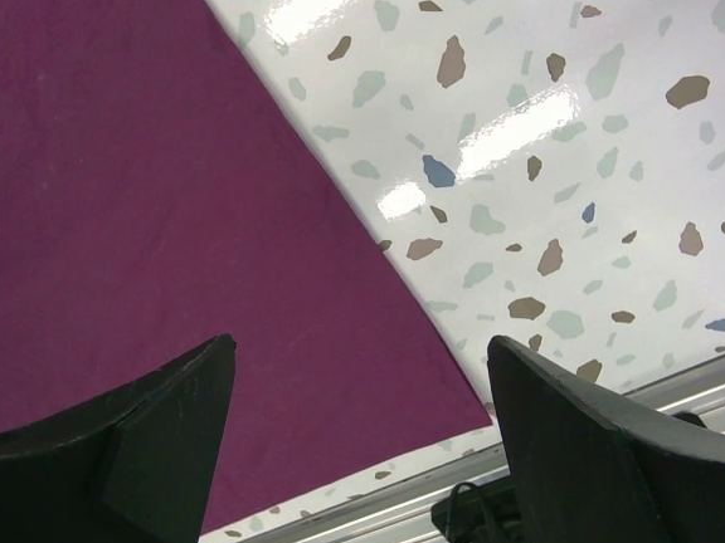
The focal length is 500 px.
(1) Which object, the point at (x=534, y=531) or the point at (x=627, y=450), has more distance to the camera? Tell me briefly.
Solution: I think the point at (x=534, y=531).
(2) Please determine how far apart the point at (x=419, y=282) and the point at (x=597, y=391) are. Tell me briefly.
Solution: 20 cm
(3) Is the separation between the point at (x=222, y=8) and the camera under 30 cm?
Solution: Yes.
